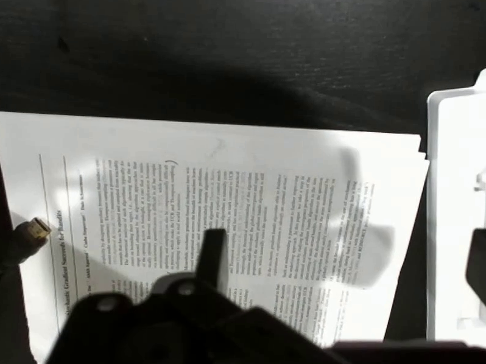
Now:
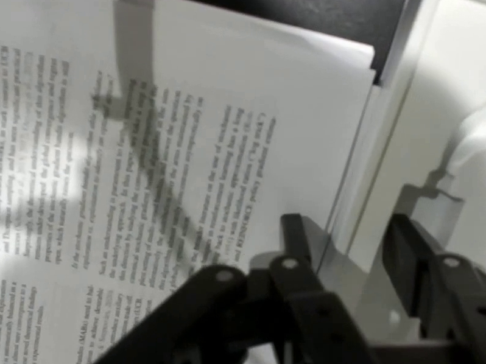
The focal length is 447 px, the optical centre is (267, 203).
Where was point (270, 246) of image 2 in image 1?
[376, 248]
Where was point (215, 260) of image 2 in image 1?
[347, 260]
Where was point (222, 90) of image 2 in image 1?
[345, 173]
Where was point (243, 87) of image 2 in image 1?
[356, 170]
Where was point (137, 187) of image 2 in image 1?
[302, 229]
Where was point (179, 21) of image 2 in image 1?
[320, 144]
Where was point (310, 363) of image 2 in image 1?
on the gripper
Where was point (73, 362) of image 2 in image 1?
hidden
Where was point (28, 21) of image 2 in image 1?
[242, 156]
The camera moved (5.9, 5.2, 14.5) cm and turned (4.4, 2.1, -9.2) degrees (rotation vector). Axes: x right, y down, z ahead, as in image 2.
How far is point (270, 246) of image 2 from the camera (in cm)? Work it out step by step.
In image 1: (376, 248)
Lens distortion: small
With the camera's turn undone = (376, 248) rotated by (-4.4, -2.1, 9.2) degrees = (349, 298)
Parallax in x = 349 - 270 = 79 px
Pixels from centre = 349 - 267 = 82 px
Depth = (focal length * move right - pixels from centre * move ahead) / parallax = (447 * 5.9 - 82 * 14.5) / 79 = (2637.3 - 1189) / 79 = 1448.3 / 79 = 18.3 cm
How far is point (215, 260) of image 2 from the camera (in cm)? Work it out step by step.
In image 1: (347, 260)
Lens distortion: small
With the camera's turn undone = (347, 260) rotated by (-4.4, -2.1, 9.2) degrees = (318, 306)
Parallax in x = 318 - 215 = 103 px
Pixels from centre = 318 - 267 = 51 px
Depth = (focal length * move right - pixels from centre * move ahead) / parallax = (447 * 5.9 - 51 * 14.5) / 103 = (2637.3 - 739.5) / 103 = 1897.8 / 103 = 18.4 cm
